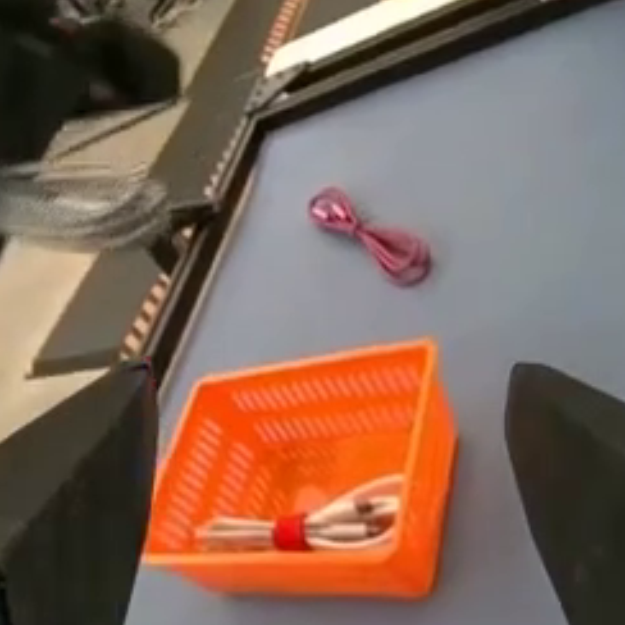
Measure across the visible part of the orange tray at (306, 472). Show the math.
Real span ~ 11.6 cm
Opposite edges: (295, 596), (304, 360)
Span in pixels = sqrt((304 - 295)**2 + (596 - 360)**2) = 236 px
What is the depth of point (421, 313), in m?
0.51
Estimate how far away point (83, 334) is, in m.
2.67
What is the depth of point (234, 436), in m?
0.49
